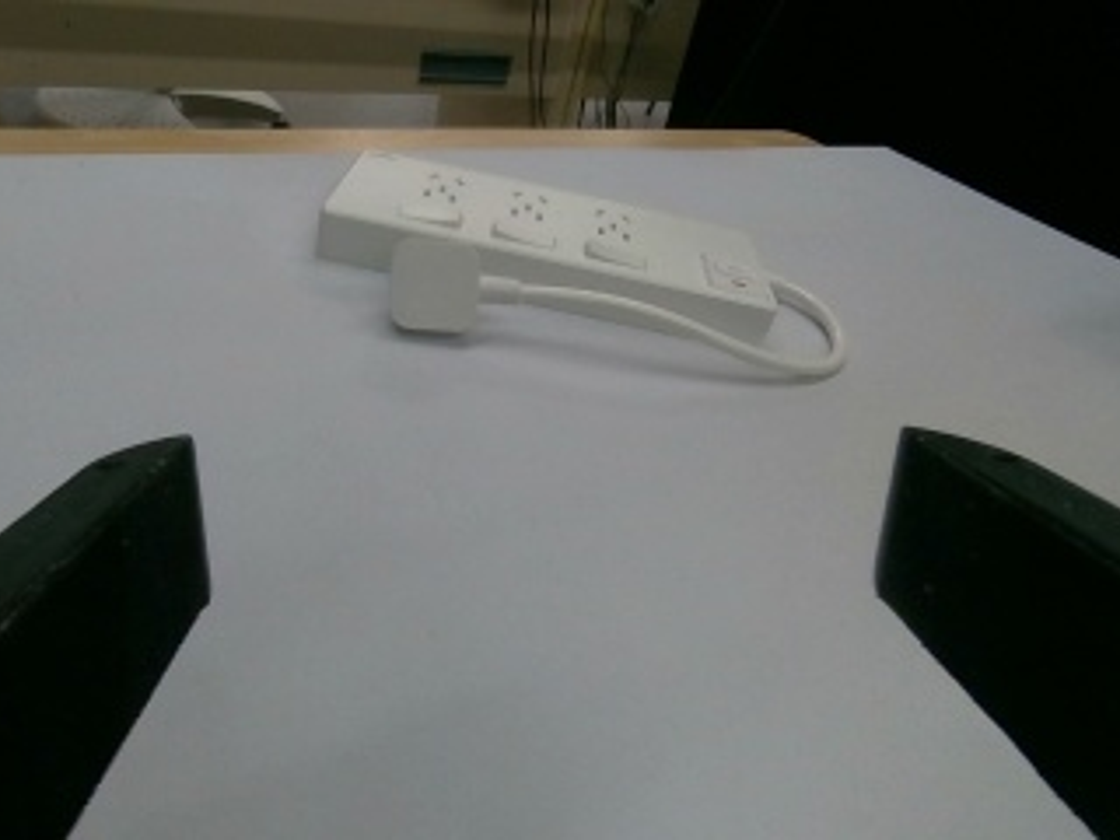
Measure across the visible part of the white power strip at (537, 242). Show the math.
True span: about 21.0 cm
Edges: (328, 200), (771, 289)
Span in the image = sqrt((771 - 328)^2 + (289 - 200)^2) = 452 px
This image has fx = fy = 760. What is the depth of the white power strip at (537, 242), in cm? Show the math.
Distance from the camera = focal length * true span / span in the image = 760 * 21.0 / 452 = 35.3 cm
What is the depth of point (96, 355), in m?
0.274
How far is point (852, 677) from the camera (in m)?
0.218
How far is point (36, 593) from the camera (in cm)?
6.4
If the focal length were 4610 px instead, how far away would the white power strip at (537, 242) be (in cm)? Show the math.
Distance from the camera = focal length * true span / span in the image = 4610 * 21.0 / 452 = 214.2 cm
